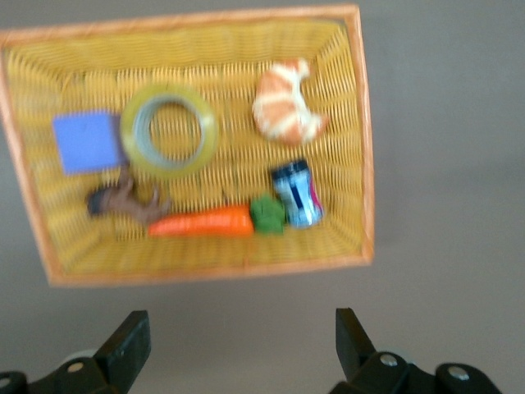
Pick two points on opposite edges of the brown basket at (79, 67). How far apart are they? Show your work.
Real span ≈ 39.6 cm
Edge pixels: (14, 162), (371, 132)
Span in pixels = √((371 - 14)² + (162 - 132)²) = 358 px
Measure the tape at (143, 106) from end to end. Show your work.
Real span ≈ 11.0 cm
Edge pixels: (120, 131), (216, 131)
Span in pixels = 216 - 120 = 96 px
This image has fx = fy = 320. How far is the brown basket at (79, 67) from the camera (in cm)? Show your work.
Depth = focal length · real span / span in pixels = 320 · 39.6 / 358 = 35.4 cm
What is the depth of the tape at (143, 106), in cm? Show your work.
Depth = focal length · real span / span in pixels = 320 · 11.0 / 96 = 36.7 cm
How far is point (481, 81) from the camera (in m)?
0.40
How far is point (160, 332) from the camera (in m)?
0.45
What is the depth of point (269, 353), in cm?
46.1
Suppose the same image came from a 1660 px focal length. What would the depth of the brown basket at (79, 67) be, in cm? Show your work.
Depth = focal length · real span / span in pixels = 1660 · 39.6 / 358 = 183.6 cm
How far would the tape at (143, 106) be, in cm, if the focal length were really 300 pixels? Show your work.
Depth = focal length · real span / span in pixels = 300 · 11.0 / 96 = 34.4 cm
